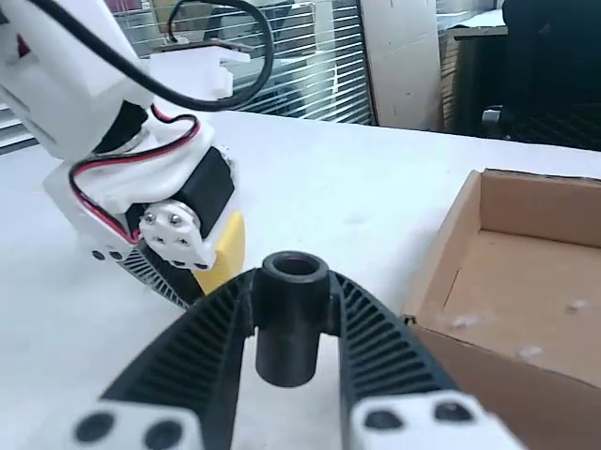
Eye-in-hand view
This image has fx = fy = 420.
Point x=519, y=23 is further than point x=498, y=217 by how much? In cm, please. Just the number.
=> 34.7
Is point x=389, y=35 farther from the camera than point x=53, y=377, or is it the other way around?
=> point x=389, y=35
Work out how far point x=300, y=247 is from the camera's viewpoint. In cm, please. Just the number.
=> 28.5
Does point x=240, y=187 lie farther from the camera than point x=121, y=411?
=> Yes.
